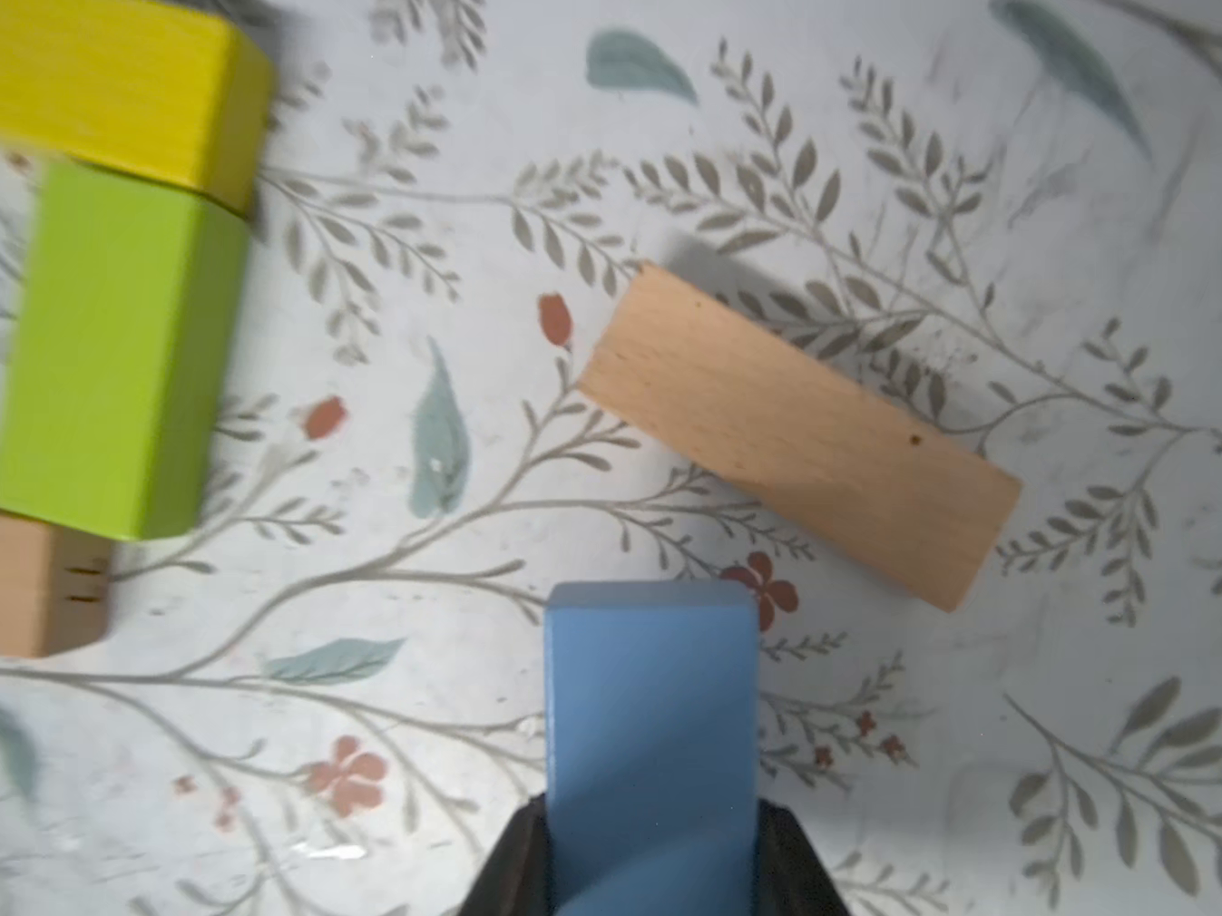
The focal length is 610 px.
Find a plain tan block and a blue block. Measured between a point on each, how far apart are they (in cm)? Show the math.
Plain tan block: pixel (702, 381), depth ≈ 10.6 cm
Blue block: pixel (654, 649), depth ≈ 8.1 cm
Gap in the image plane ≈ 3.8 cm
Depth gap = 10.6 - 8.1 = 2.5 cm
Distance = √(gap in the image plane² + depth gap²) = √(3.8² + 2.5²) = 4.5 cm
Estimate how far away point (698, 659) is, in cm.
8.1
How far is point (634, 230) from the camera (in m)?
0.120
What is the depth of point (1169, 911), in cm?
11.8
